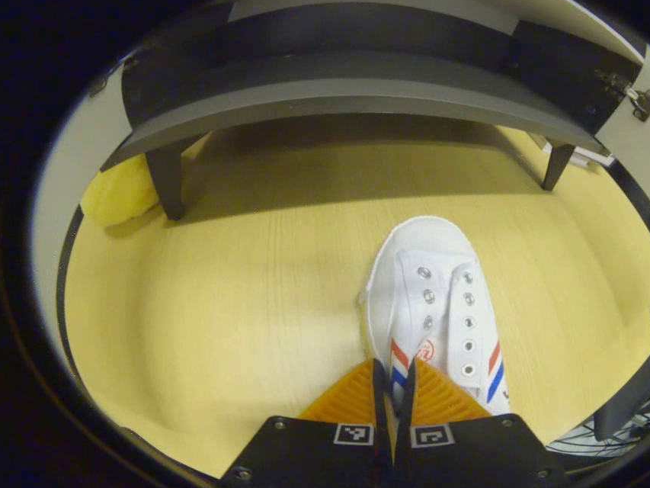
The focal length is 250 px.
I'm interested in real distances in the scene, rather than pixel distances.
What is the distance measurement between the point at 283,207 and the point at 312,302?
0.11 metres

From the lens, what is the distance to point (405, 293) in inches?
5.68

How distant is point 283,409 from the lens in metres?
0.14

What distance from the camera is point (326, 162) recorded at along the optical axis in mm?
259

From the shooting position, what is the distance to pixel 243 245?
0.22 m

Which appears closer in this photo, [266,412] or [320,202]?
[266,412]

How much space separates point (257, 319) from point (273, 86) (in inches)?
7.98

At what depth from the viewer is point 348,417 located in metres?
0.08

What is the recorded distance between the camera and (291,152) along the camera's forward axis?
274 millimetres

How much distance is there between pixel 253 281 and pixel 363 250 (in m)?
0.10

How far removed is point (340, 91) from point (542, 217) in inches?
10.68

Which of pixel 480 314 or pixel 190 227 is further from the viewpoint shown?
pixel 190 227

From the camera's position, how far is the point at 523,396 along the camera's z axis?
11.5cm

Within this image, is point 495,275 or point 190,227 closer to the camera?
point 495,275

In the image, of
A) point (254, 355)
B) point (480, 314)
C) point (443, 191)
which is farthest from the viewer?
point (443, 191)

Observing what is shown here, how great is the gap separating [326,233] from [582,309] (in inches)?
11.58

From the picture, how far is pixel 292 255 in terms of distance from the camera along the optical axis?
207 mm

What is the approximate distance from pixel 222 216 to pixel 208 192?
0.05 m

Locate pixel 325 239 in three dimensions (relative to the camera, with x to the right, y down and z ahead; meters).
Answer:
(0.000, -0.005, 0.212)

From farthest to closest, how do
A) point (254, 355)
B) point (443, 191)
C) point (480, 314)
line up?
point (443, 191) → point (254, 355) → point (480, 314)

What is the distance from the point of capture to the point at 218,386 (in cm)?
15.6

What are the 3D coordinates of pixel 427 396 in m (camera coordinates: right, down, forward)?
(0.043, 0.083, 0.087)

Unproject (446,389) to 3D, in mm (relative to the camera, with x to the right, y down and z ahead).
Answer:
(54, 82, 88)
